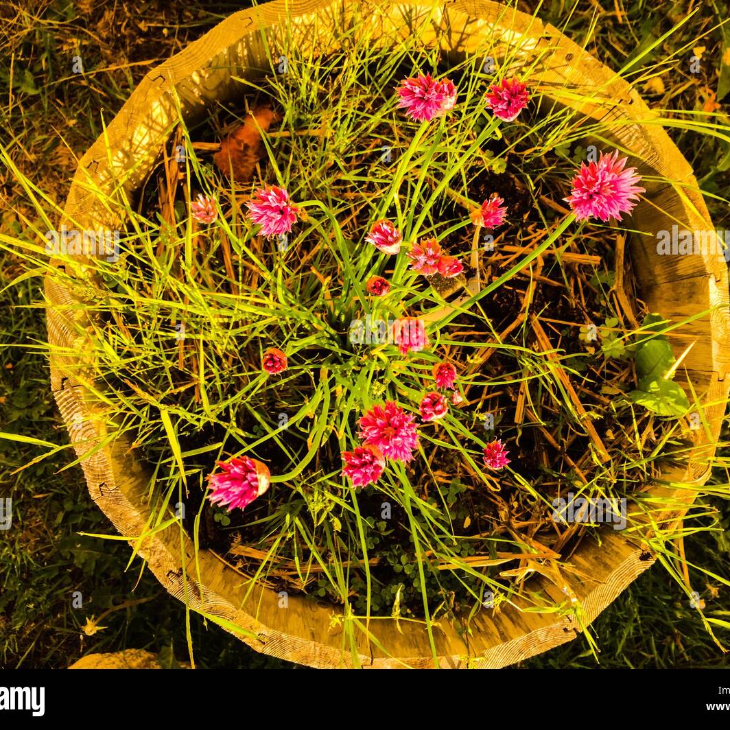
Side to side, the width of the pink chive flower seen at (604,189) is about 3.5 centimetres.
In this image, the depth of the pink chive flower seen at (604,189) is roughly 40.0 centimetres.
